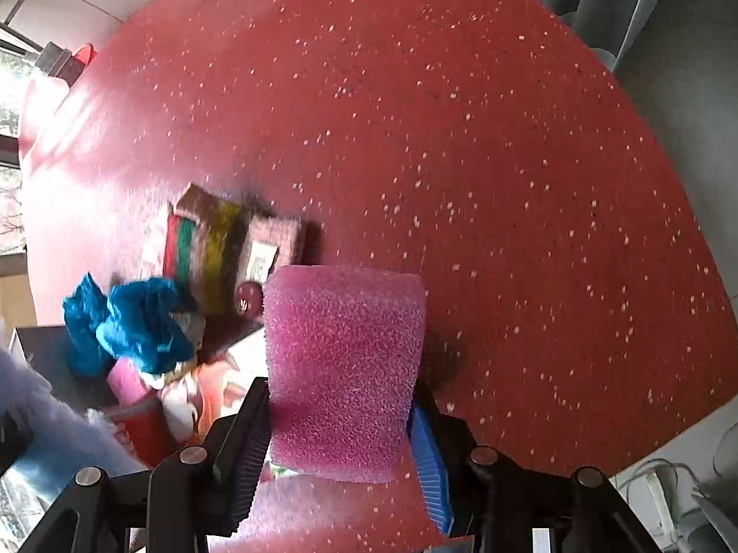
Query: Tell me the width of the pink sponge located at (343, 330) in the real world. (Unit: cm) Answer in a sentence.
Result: The pink sponge located at (343, 330) measures 4.3 centimeters across.
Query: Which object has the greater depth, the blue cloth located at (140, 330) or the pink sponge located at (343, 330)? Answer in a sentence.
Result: Between the pink sponge located at (343, 330) and the blue cloth located at (140, 330), the one that lies farther from the camera is the blue cloth.
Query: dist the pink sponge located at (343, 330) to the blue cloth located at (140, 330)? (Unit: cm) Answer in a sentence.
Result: Measured in 3D, the distance from the pink sponge located at (343, 330) to the blue cloth located at (140, 330) is 18.7 centimeters.
